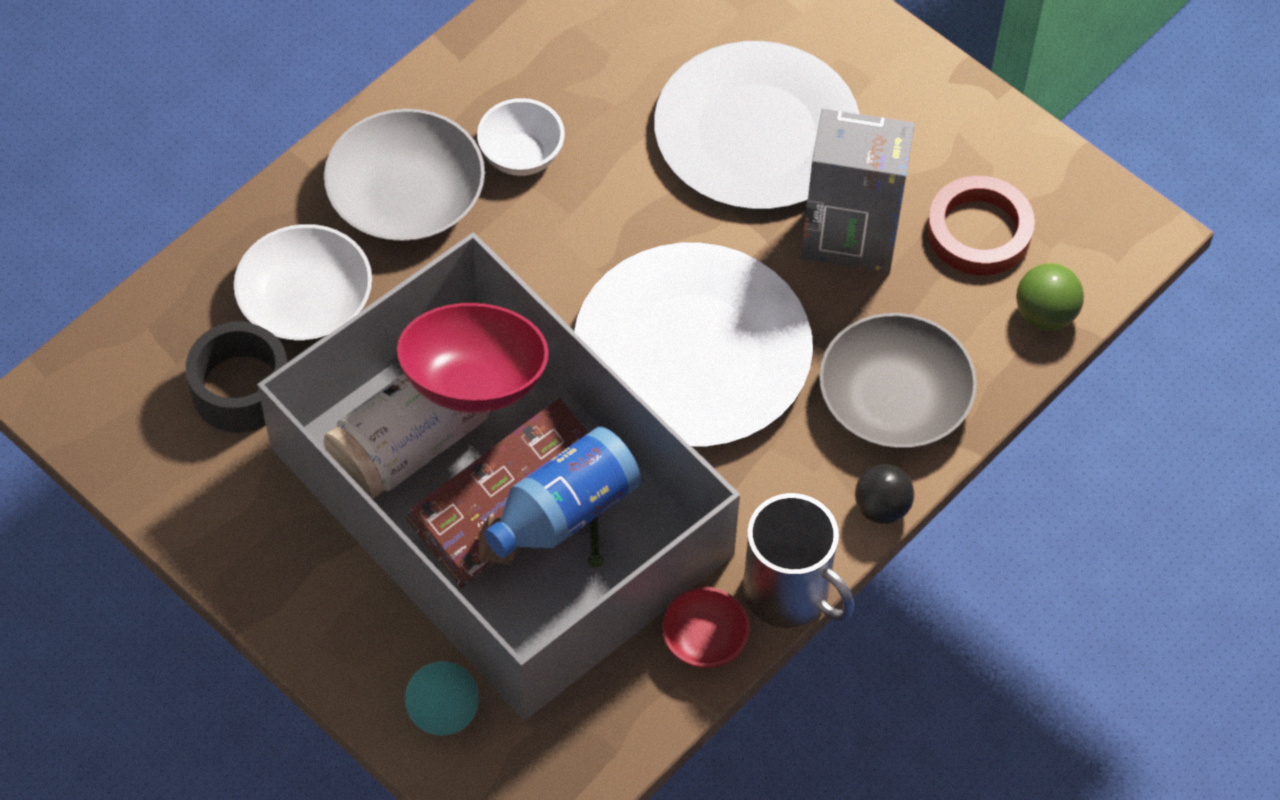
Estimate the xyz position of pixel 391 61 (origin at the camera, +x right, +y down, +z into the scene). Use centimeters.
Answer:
(-33.9, -46.1, 377.3)

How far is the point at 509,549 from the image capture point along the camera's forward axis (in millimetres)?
2501

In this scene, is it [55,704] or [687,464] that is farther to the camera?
[55,704]

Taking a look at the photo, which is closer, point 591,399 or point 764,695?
point 591,399

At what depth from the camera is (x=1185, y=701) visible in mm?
3303

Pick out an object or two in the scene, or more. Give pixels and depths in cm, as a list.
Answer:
- mug (793, 563): 261.3 cm
- bottle (565, 494): 250.6 cm

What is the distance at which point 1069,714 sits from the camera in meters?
3.292

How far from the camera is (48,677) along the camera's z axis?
330.0 cm

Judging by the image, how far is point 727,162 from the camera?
2.847 metres

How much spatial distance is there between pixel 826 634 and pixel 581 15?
2.779 feet

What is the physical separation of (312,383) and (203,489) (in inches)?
5.81

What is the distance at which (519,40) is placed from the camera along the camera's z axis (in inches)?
115.32

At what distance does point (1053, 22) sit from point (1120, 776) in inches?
36.96

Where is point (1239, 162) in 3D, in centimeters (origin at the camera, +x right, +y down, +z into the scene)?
(80.2, -31.8, 370.5)

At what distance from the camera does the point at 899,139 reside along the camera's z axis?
8.729 feet

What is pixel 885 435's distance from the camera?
8.788ft

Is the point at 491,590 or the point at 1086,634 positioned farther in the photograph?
the point at 1086,634

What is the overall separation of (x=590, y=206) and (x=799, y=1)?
0.347 metres
